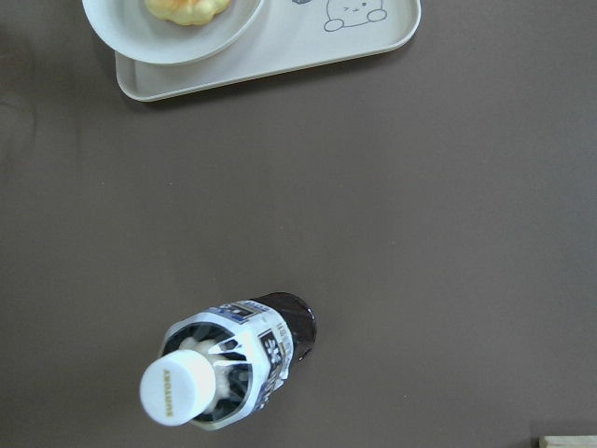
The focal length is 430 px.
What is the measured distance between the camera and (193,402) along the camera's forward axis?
0.187m

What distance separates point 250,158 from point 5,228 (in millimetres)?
284

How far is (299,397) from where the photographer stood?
382mm

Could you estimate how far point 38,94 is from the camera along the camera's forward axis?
18.81 inches

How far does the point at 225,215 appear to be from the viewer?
416 mm

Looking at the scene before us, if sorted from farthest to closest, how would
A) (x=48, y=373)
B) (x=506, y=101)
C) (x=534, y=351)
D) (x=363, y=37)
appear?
(x=48, y=373), (x=363, y=37), (x=506, y=101), (x=534, y=351)

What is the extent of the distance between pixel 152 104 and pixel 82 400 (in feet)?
1.004

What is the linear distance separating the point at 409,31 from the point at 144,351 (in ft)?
1.285

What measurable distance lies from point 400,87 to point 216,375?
0.303m

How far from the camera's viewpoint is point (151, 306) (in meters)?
0.421

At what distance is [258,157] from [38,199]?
247 millimetres

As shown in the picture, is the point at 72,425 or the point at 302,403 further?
the point at 72,425

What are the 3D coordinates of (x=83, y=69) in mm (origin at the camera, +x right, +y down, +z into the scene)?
(-236, -167, 469)

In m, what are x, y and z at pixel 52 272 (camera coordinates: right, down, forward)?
(-0.257, 0.051, 0.448)

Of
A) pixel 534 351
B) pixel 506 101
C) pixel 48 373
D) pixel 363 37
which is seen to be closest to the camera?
pixel 534 351

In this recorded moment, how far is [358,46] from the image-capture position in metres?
0.407

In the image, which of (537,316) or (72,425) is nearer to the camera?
(537,316)

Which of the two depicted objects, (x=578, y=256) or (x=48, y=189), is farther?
(x=48, y=189)

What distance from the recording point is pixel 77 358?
431 millimetres

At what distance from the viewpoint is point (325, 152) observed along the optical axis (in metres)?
0.403

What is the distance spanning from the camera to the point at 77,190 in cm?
45.3

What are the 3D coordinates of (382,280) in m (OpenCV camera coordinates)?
(0.073, 0.051, 0.379)

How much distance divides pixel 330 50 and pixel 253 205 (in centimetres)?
16.5
